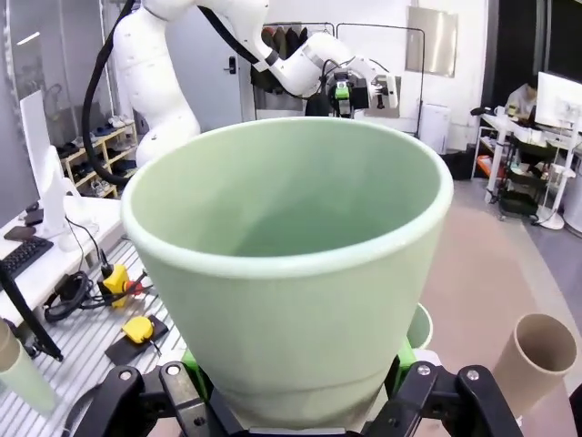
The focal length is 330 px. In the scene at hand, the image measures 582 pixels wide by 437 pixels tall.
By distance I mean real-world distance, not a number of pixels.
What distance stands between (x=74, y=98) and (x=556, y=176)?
14.866ft

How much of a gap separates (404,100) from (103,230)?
355.5 cm

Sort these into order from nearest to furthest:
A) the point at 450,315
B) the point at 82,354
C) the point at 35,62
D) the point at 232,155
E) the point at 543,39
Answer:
1. the point at 232,155
2. the point at 450,315
3. the point at 82,354
4. the point at 35,62
5. the point at 543,39

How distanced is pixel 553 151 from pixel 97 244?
300.7 cm

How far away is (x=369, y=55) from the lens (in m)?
3.32

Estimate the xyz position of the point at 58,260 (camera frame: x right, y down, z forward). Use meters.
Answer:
(-0.669, 0.099, 0.768)

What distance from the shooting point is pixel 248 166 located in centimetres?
11.5

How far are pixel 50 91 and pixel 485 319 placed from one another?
11.384 ft

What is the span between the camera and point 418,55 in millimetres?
3173

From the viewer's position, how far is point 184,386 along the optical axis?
0.09 m

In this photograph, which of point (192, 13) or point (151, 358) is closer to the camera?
point (151, 358)

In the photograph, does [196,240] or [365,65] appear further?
[365,65]

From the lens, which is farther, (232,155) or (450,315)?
(450,315)

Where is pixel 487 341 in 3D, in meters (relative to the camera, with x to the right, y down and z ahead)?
(0.314, 0.185, 0.437)

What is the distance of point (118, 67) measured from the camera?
53.0 centimetres

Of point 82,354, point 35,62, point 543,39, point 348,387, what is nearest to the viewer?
point 348,387

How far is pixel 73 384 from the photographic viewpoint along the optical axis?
20.55 inches

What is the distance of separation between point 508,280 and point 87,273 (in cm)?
102.4

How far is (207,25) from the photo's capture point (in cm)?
322.1

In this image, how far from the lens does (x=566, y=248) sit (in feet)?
6.51

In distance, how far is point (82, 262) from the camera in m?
0.79

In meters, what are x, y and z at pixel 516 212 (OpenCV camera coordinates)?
(1.972, -0.122, 2.410)

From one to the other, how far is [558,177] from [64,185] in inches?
128.83
